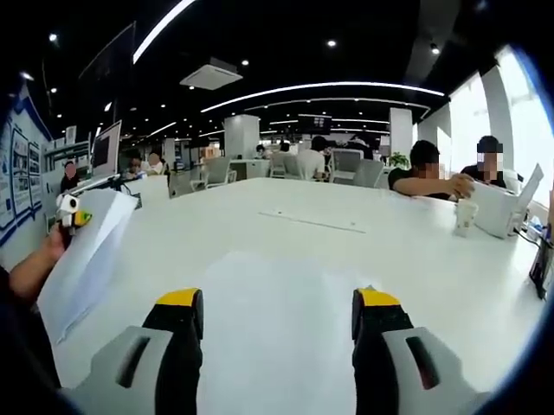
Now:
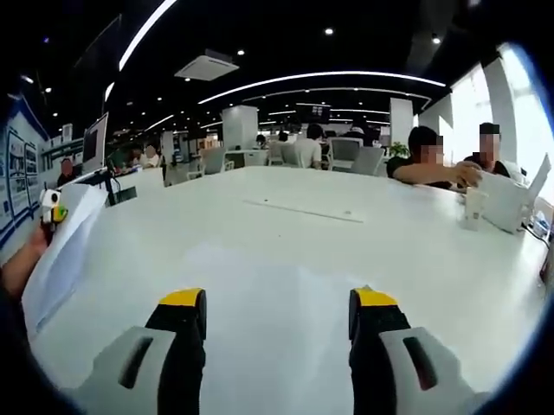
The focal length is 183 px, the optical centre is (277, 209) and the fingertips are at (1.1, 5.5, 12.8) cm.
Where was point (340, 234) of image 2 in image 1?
[347, 242]
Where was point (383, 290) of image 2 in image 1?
[386, 290]
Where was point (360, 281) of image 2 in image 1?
[365, 280]
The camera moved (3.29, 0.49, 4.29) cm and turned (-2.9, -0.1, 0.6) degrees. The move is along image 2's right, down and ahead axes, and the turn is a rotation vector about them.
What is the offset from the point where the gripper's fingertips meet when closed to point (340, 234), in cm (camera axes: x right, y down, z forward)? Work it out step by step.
Same point in image 1: (347, 242)
Lens distortion: small
With the camera's turn undone = (347, 242) rotated by (2.9, 0.1, -0.6) degrees = (347, 232)
Shift in x = 347 − 340 = 7 px, too small to triangulate
Estimated depth ≈ 28.3 cm
Right of the camera ≈ 10.3 cm
Down from the camera ≈ 4.1 cm
From the fingertips = (right, down, depth) − fingertips = (10.3, 4.1, 28.3) − (1.1, 5.5, 12.8) = (9.2, -1.4, 15.5) cm
Between the fingers? no
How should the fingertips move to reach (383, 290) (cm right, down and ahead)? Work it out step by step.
Same point in image 1: (386, 290)
Lens distortion: too large to triangulate
Estimated depth ≈ 15.8 cm
Right of the camera ≈ 11.4 cm
Down from the camera ≈ 8.6 cm
From the fingertips = (right, down, depth) − fingertips = (11.4, 8.6, 15.8) − (1.1, 5.5, 12.8) = (10.3, 3.1, 3.0) cm
Between the fingers? no
